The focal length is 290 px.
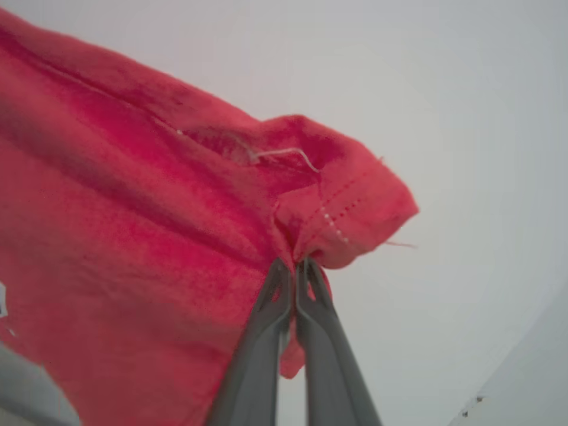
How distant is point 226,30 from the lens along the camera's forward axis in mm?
256

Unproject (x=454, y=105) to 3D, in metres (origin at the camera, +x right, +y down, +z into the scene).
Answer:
(0.161, -0.101, 0.273)

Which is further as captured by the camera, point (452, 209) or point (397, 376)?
point (397, 376)

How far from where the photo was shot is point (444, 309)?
34.3 centimetres

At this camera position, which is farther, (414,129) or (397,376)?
(397,376)

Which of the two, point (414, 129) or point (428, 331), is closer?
point (414, 129)

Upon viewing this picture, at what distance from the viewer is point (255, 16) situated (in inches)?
9.97

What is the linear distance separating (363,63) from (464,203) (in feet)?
0.57

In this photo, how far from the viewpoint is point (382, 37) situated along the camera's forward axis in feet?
0.85

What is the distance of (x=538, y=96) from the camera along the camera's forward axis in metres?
0.27

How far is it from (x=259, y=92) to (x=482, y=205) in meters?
0.25

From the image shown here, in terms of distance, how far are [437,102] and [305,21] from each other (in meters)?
0.14

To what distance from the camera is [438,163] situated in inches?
11.25

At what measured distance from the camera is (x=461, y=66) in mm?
263

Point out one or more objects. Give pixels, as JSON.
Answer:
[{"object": "red hem", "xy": [347, 206]}]

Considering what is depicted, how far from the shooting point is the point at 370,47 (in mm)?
260

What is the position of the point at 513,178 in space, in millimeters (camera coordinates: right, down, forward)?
(231, -35, 289)

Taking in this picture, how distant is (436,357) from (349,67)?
0.36 metres
